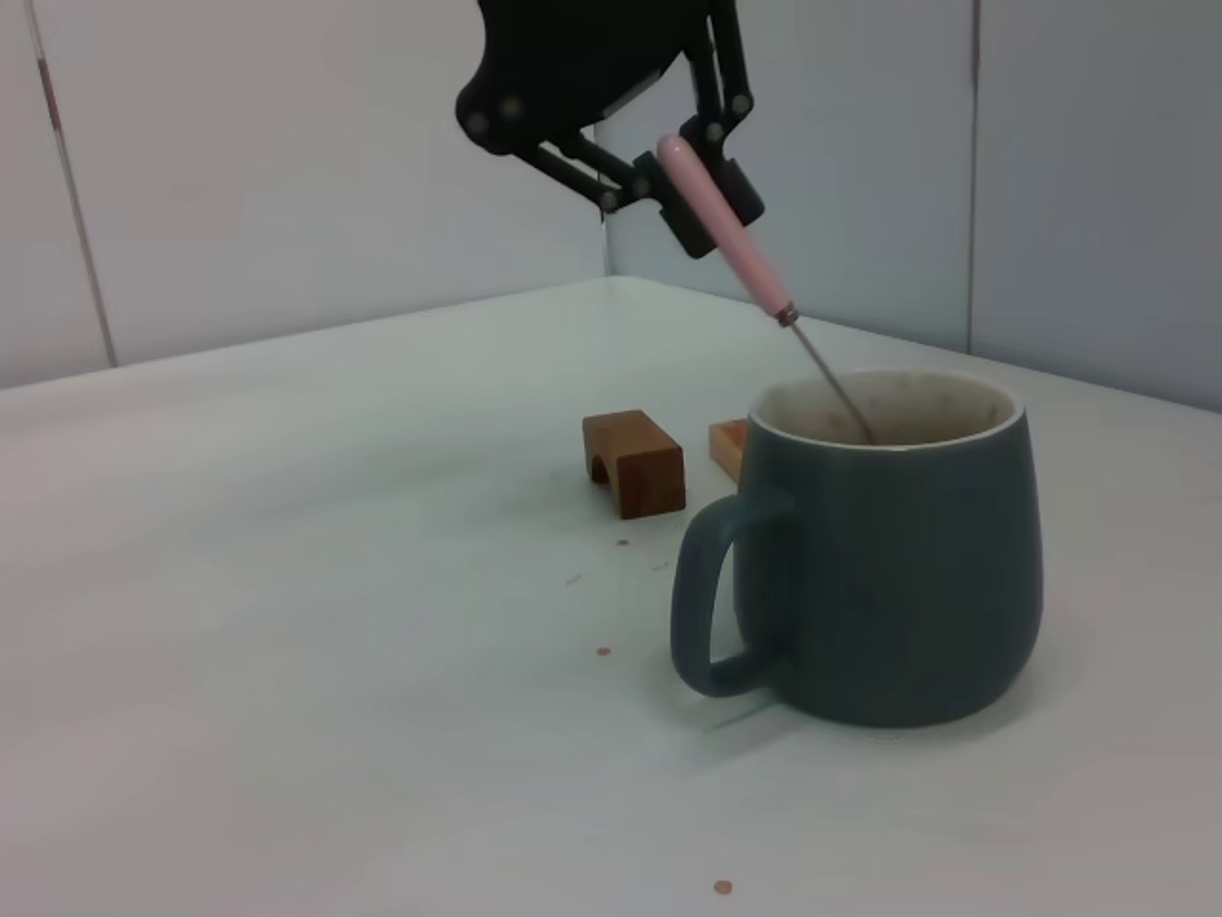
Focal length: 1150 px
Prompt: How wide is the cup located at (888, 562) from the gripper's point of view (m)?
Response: 0.11

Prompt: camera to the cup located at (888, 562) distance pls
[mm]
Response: 320

